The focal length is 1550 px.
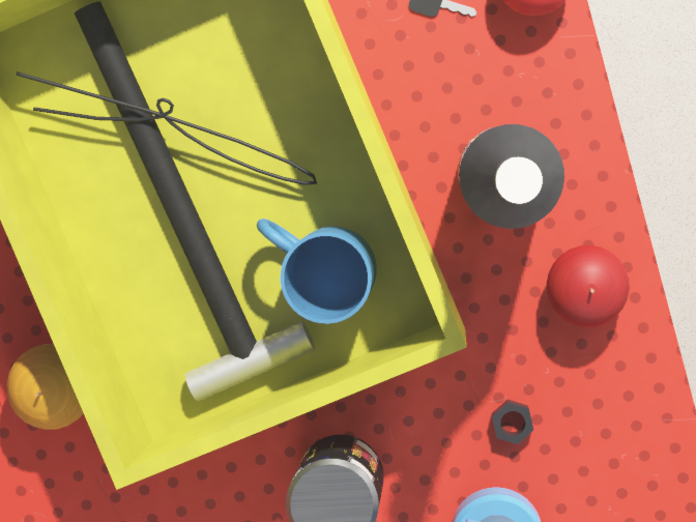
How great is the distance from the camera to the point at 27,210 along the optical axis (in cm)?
125.5

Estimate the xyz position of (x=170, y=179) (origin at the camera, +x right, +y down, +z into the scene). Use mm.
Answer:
(-149, -68, 1300)

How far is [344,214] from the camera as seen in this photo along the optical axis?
1.317 m

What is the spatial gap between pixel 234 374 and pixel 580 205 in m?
0.325

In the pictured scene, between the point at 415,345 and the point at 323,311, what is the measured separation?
96mm

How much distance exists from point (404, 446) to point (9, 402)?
0.337 m

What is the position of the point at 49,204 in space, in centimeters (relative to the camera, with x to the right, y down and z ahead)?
(-25.6, -4.8, 132.7)

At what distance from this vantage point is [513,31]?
4.263 feet

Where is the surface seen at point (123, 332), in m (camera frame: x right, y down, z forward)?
(-0.194, 0.062, 1.338)

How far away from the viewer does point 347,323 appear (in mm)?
1324

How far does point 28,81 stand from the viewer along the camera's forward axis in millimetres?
1326

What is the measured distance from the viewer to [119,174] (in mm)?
1327

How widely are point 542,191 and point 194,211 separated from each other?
1.133 ft

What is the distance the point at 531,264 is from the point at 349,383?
208mm

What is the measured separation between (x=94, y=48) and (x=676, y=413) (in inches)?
22.83

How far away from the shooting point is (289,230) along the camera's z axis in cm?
132.1

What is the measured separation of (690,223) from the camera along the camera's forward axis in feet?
6.402

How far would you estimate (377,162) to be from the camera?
3.921 feet
